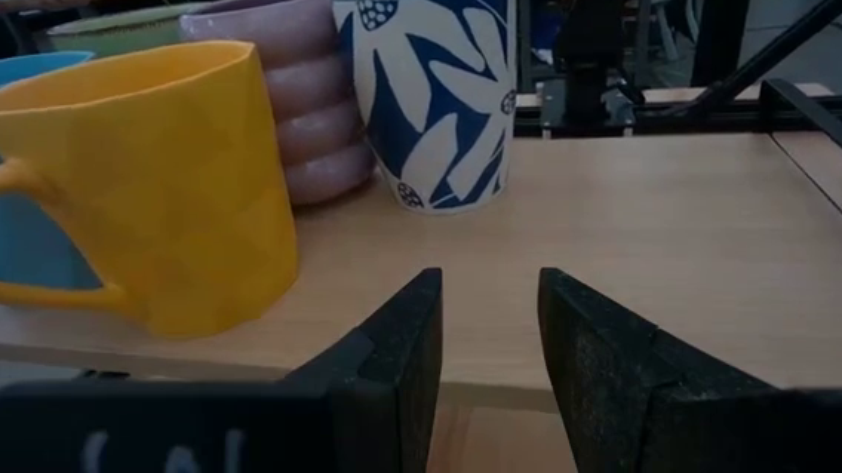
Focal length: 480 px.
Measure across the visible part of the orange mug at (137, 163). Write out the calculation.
Physical span ≈ 11.2 cm
Opposite edges: (137, 52), (137, 322)
Span in the image = 322 − 52 = 270 px
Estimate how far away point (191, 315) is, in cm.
18.4
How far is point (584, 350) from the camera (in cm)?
7.8
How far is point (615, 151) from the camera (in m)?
0.282
